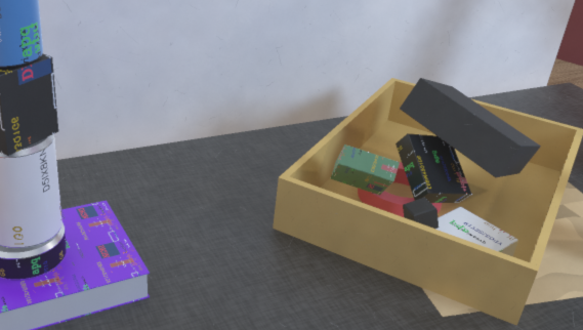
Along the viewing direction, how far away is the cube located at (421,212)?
The camera sees the cube located at (421,212) at a depth of 78.5 cm.
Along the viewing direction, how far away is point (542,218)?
The camera sees point (542,218) at a depth of 90.7 cm.
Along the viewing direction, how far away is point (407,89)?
The camera sees point (407,89) at a depth of 109.0 cm.
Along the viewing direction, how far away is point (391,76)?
The camera sees point (391,76) at a depth of 122.0 cm.
